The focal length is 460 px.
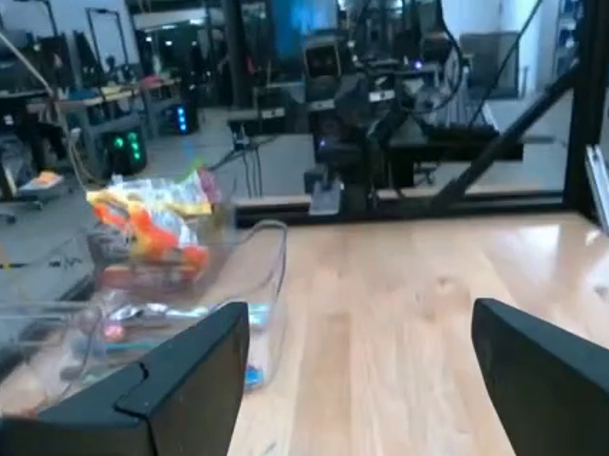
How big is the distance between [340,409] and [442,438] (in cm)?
8.5

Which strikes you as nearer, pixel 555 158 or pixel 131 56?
pixel 555 158

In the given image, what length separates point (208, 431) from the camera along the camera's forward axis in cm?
7.9

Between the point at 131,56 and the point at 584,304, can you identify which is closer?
the point at 584,304

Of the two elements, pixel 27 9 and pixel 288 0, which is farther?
pixel 27 9

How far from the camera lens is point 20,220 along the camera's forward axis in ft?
12.34

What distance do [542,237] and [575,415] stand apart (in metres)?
0.67

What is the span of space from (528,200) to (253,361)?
0.56 meters

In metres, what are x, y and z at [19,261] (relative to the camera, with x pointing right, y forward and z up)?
(-1.828, 2.978, -0.216)

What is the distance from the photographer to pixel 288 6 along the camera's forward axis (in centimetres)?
112.1

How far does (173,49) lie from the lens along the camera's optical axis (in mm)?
4913

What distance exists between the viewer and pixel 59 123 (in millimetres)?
4345

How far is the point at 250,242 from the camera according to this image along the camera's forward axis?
2.424ft

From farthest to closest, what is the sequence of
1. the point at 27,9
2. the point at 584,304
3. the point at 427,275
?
the point at 27,9
the point at 427,275
the point at 584,304

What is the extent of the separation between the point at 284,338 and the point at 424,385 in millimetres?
157

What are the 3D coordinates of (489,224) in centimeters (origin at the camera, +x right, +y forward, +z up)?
(29.4, 72.4, 0.5)

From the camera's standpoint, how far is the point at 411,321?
1.630 feet

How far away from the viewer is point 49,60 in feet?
14.24

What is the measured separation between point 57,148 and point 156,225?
447.4 cm

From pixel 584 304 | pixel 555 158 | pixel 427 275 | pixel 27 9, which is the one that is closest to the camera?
pixel 584 304

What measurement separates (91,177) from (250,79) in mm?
3883

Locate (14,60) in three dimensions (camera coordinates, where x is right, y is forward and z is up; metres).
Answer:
(-2.477, 3.991, 1.434)

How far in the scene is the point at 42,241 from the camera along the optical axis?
327.4cm
